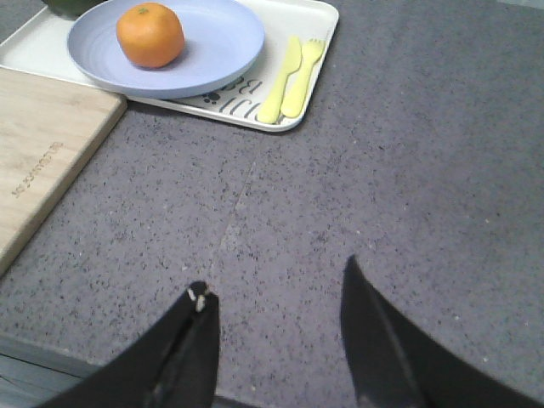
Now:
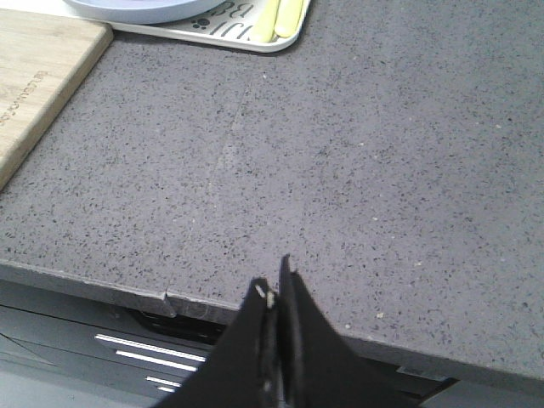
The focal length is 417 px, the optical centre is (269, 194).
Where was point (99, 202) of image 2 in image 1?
[105, 279]
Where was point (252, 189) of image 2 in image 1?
[253, 273]
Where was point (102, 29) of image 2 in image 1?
[117, 100]
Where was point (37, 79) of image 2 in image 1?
[53, 150]
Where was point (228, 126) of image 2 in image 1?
[232, 205]
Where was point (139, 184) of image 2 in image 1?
[145, 262]
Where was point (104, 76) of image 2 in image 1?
[117, 147]
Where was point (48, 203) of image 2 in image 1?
[56, 278]
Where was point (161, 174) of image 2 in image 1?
[166, 253]
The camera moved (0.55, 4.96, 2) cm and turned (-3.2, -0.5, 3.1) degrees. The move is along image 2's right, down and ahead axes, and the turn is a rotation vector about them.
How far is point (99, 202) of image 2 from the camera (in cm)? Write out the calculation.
In image 1: (105, 279)
Lens distortion: small
With the camera's turn undone = (105, 279) rotated by (3.2, 0.5, -3.1) degrees = (115, 263)
Parallax in y = 263 - 202 = 61 px
Pixels from centre = 263 - 194 = 69 px
Depth = (focal length * move down - pixels from centre * move ahead) / parallax = (417 * 4.96 - 69 * 2) / 61 = (2068.32 - 138) / 61 = 1930.32 / 61 = 31.6 cm
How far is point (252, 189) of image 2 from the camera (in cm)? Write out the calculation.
In image 1: (253, 273)
Lens distortion: small
With the camera's turn undone = (253, 273) rotated by (3.2, 0.5, -3.1) degrees = (260, 250)
Parallax in y = 250 - 189 = 61 px
Pixels from centre = 250 - 194 = 56 px
Depth = (focal length * move down - pixels from centre * move ahead) / parallax = (417 * 4.96 - 56 * 2) / 61 = (2068.32 - 112) / 61 = 1956.32 / 61 = 32.1 cm
